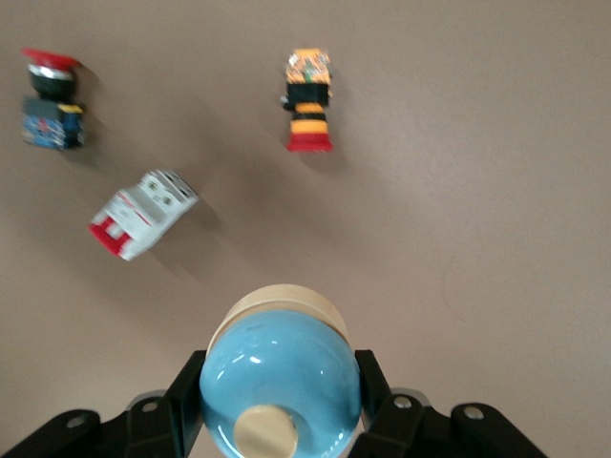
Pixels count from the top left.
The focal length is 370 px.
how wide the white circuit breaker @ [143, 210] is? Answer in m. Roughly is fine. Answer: Approximately 0.05 m.
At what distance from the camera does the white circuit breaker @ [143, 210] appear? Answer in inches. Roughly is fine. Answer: Approximately 11 in.
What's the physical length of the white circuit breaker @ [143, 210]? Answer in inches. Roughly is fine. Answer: Approximately 3 in.
